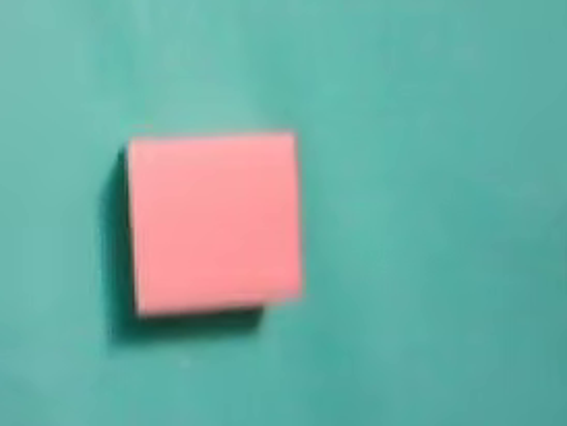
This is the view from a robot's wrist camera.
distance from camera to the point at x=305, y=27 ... 20.9 centimeters
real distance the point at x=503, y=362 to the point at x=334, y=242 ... 4.5 centimeters
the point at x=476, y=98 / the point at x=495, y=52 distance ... 1.0 centimeters
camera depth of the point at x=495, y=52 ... 21.6 centimeters
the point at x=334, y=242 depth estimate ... 21.2 centimeters
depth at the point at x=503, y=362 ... 22.1 centimeters
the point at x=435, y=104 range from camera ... 21.4 centimeters
